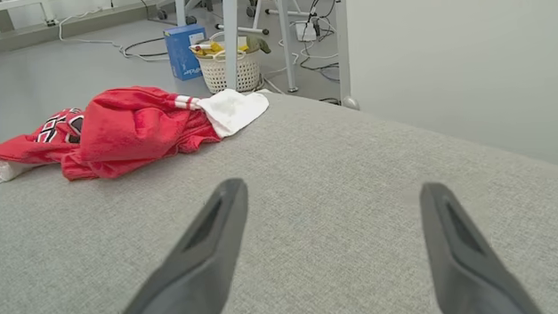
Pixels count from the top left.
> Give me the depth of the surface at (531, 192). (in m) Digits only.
0.318
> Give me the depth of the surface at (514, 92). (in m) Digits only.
0.578
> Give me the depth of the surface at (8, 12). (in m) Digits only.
2.692
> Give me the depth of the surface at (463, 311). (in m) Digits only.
0.078
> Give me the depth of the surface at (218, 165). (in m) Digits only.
0.412
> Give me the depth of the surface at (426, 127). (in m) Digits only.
0.722
